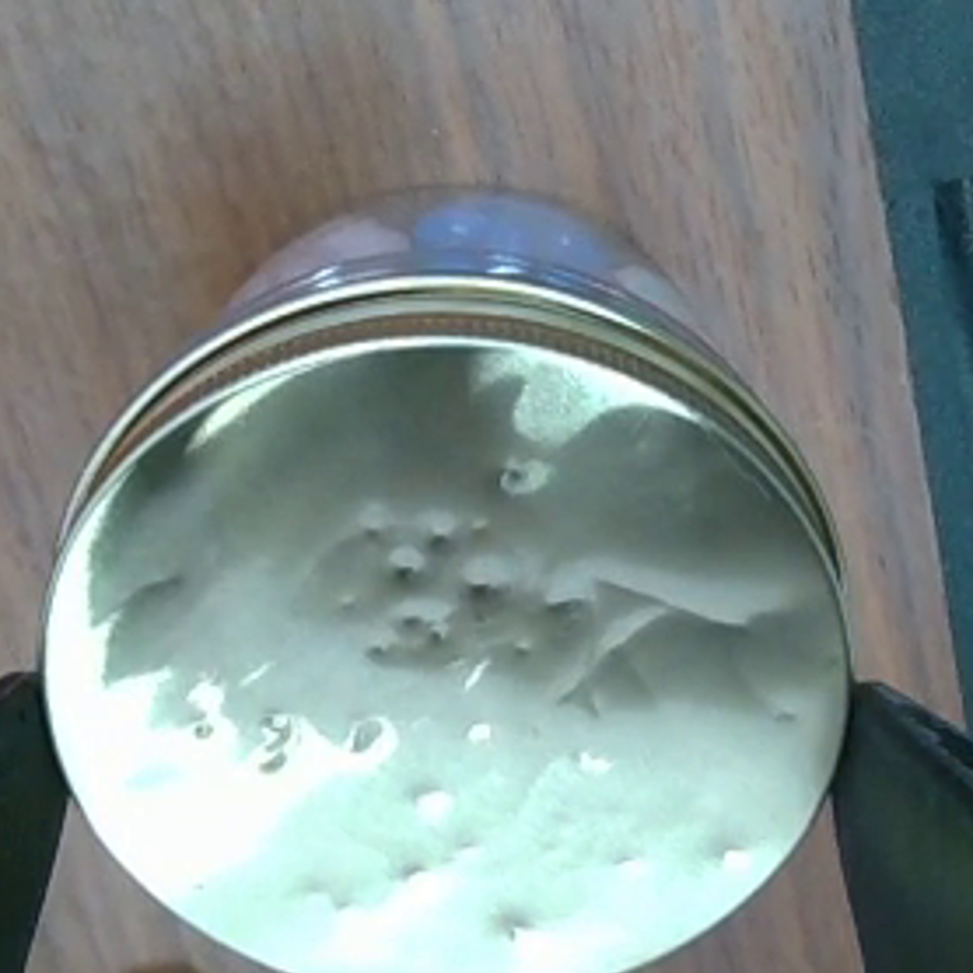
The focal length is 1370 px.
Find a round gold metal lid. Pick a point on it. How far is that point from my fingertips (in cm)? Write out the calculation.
Where the fingertips would meet: pixel (447, 706), depth ≈ 14.8 cm
Round gold metal lid: pixel (449, 652), depth ≈ 12.8 cm
Forward = object depth - fingertip depth = 12.8 - 14.8 = -2.0 cm
Right of the fingertips ≈ 0.1 cm
Down from the fingertips ≈ -0.8 cm
Straight-line distance = √(forward² + right² + down²) = √((-2.0)² + 0.1² + (-0.8)²) = 2.2 cm
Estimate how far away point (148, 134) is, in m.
0.185
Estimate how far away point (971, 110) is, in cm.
18.9
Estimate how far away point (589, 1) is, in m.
0.181
